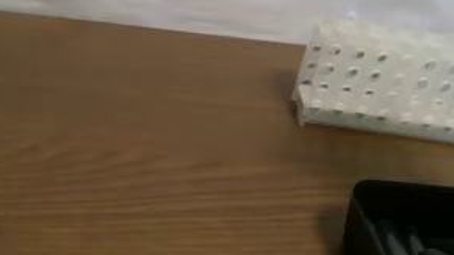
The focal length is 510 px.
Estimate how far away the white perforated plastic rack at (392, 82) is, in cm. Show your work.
Physical span ≈ 9.7 cm
Edges: (397, 133), (411, 32)
Span in pixels = √((411 - 397)² + (133 - 32)²) = 102 px
Distance = focal length × physical span / span in pixels = 510 × 9.7 / 102 = 48.5 cm
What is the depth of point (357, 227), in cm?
32.2
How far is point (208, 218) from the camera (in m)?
0.360
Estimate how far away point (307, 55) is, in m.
0.464
